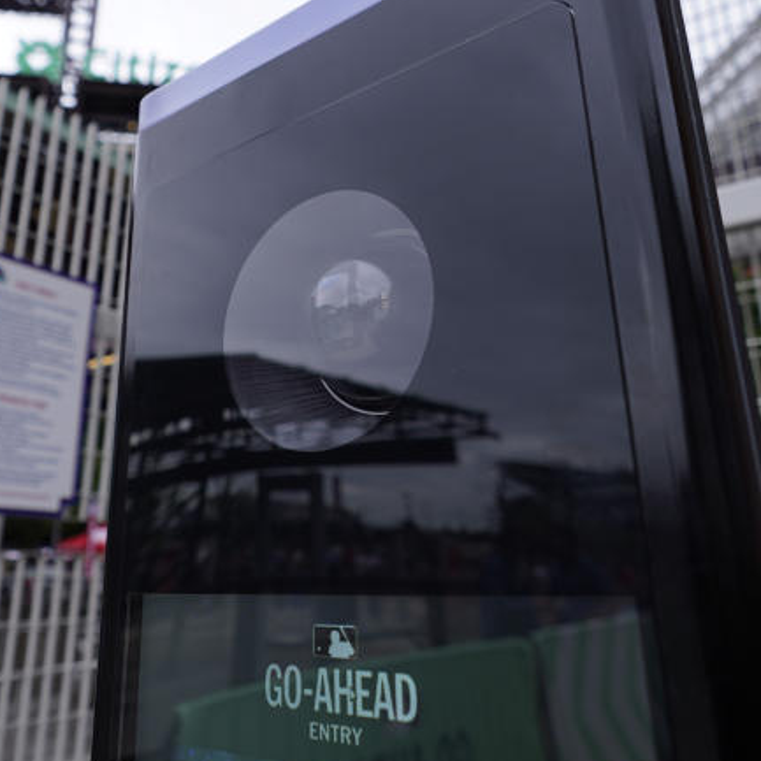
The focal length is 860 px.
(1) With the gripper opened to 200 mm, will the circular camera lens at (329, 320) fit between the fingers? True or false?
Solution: True.
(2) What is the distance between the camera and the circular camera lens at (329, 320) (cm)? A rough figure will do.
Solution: About 38 cm.
